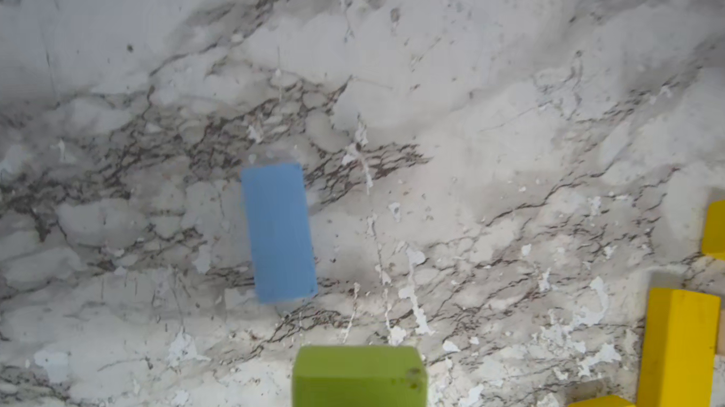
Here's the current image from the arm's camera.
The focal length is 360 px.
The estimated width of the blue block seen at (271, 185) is 1.1 in.
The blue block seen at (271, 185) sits 6.7 in from the camera.
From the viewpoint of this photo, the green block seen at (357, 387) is 3.0 in away.
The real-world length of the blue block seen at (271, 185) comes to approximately 2.4 in.
